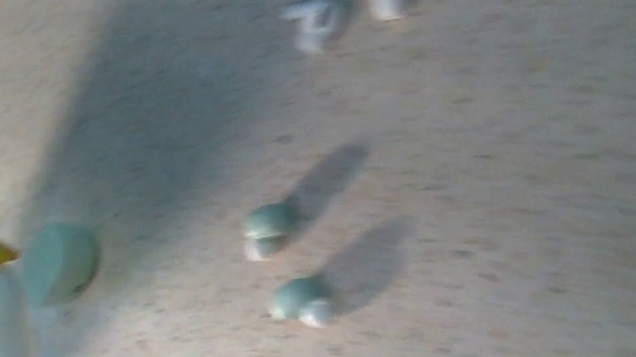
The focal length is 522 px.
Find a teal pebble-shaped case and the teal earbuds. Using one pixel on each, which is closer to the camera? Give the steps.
Teal pebble-shaped case: at (63, 263), depth ~ 30.5 cm
Teal earbuds: at (268, 226), depth ~ 22.3 cm
Compare the depths: 22.3 < 30.5
Closer: teal earbuds
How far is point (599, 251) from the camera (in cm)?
15.6
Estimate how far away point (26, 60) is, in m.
0.406
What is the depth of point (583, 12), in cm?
16.2
